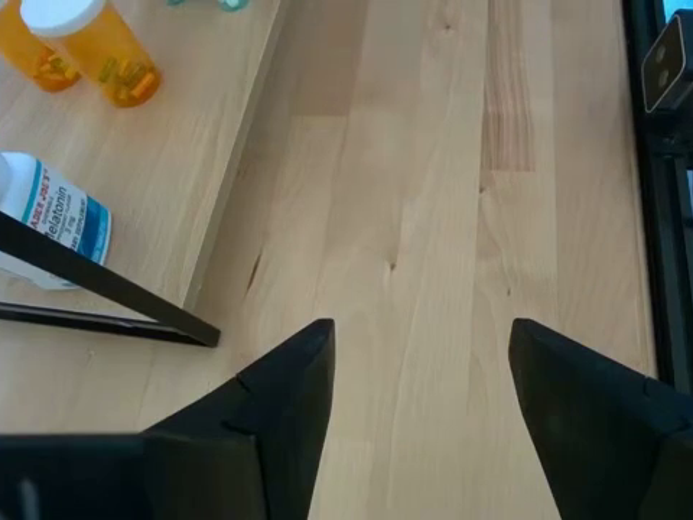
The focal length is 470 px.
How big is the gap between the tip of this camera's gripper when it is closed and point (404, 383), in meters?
0.16

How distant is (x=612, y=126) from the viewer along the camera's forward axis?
0.30m

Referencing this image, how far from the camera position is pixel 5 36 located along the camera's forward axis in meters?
0.29

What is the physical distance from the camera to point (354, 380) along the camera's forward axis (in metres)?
0.27

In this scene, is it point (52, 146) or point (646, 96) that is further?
point (52, 146)

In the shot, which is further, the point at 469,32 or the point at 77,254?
the point at 469,32

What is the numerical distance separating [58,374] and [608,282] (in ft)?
1.11

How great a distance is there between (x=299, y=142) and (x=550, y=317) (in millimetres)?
206

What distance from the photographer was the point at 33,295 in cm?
27.0

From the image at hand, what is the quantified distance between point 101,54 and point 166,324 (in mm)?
166

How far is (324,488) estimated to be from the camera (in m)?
0.24

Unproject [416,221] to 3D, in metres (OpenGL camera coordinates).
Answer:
(0.045, 0.024, -0.297)

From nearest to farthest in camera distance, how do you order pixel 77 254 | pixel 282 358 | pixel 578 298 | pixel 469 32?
pixel 282 358, pixel 77 254, pixel 578 298, pixel 469 32

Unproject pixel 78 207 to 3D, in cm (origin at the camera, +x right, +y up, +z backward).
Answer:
(-13.9, 2.7, -25.2)

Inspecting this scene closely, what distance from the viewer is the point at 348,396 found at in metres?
0.26

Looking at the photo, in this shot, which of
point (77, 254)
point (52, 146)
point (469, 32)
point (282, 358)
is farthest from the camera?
point (469, 32)

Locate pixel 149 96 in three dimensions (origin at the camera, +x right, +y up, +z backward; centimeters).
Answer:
(-12.9, 10.7, -31.5)

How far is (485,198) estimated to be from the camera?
0.29 m

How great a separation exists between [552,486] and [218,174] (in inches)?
9.64

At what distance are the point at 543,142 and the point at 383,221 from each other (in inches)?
4.75

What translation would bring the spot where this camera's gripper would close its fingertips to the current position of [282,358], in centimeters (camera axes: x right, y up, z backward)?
(-2.9, 0.3, 2.5)

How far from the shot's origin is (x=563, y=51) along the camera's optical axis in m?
0.33

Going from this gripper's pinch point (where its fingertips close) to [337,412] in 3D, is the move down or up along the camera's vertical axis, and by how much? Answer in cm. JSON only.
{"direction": "down", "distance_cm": 6.4}

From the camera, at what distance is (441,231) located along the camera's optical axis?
0.955 feet

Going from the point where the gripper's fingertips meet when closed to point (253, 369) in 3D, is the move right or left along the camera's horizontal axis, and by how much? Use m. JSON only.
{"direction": "left", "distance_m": 0.033}

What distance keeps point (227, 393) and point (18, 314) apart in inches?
11.65
